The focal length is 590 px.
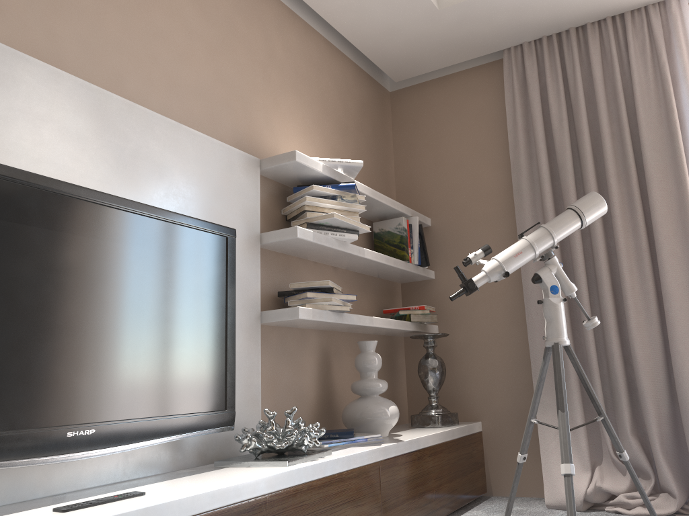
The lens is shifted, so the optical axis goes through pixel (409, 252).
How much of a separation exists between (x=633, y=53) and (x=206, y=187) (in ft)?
7.45

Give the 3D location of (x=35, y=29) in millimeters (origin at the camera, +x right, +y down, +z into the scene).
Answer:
(-1104, -658, 1751)

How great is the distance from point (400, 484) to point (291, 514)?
69 cm

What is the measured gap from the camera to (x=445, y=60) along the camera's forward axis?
357 cm

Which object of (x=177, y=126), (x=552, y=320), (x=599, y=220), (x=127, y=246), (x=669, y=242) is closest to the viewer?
(x=127, y=246)

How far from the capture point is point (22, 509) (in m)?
1.38

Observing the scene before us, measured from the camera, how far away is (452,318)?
3444 millimetres

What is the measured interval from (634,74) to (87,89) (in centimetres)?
252

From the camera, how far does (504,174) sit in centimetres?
345

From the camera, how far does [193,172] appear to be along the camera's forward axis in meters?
2.17

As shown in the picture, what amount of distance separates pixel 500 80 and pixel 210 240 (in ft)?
7.27

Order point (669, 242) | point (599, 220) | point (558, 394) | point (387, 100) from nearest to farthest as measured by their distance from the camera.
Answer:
point (558, 394) < point (669, 242) < point (599, 220) < point (387, 100)

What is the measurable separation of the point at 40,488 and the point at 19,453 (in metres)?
0.23

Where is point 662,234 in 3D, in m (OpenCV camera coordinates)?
(1.20, -0.09, 2.82)

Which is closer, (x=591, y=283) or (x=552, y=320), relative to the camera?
(x=552, y=320)

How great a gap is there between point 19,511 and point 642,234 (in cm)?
263

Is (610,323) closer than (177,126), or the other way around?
(177,126)

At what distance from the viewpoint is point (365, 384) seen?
2.66m

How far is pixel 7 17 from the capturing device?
66.0 inches

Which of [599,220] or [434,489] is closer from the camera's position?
[434,489]

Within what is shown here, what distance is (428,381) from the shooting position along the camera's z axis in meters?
3.11

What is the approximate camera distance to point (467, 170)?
3.55 m

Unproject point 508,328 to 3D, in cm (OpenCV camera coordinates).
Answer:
(55, 42, 328)
